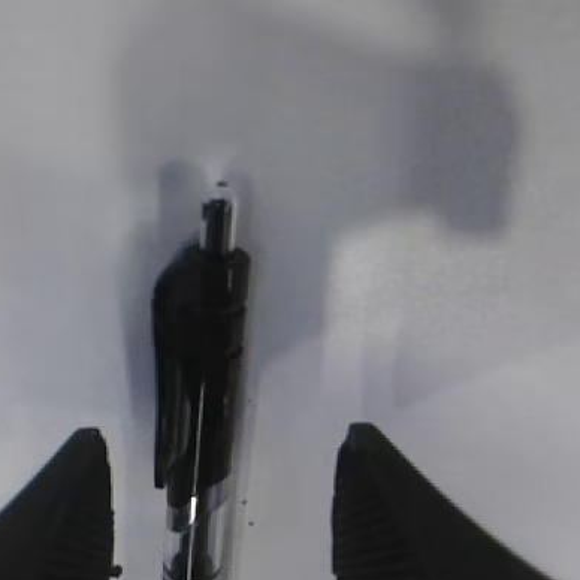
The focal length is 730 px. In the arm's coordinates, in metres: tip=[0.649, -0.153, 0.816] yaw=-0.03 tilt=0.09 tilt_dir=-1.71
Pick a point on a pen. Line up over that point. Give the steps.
Pen: pixel (198, 414)
Spot straight below the gripper: (219, 420)
Error right in the picture ≈ -0.004 m
Error up in the picture ≈ 0.002 m
Picture right, in the arm's axes = (cos(yaw), sin(yaw)) = (cos(-0.03), sin(-0.03)) = (1.000, -0.030)
Picture up, in the arm's axes = (-sin(yaw), cos(yaw)) = (0.030, 1.000)
Move = error right × picture right + error up × picture up = -0.004 × (1.000, -0.030) + 0.002 × (0.030, 1.000) = (-0.004, 0.002) m
New position = tip + move = (0.649, -0.153) + (-0.004, 0.002) = (0.645, -0.151) m
Distance to move = √((-0.004)² + 0.002²) = 0.004 m
Lined up to begin with (within 0.02 m)? 0.004 < 0.02, so yes
